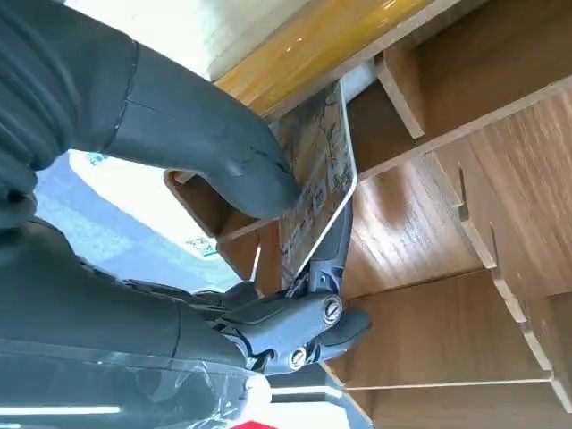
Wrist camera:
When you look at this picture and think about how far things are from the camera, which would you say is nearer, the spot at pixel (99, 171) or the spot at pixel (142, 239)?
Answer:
the spot at pixel (99, 171)
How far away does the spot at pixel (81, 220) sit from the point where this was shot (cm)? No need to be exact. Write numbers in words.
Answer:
one hundred ninety-three centimetres
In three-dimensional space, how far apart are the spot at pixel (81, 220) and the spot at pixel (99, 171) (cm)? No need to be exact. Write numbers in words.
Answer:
one hundred ninety-two centimetres
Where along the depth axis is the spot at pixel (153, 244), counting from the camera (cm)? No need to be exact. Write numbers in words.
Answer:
two hundred three centimetres
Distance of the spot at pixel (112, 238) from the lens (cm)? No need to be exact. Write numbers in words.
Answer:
two hundred three centimetres
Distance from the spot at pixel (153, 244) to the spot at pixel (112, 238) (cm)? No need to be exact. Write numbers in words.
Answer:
twenty-one centimetres
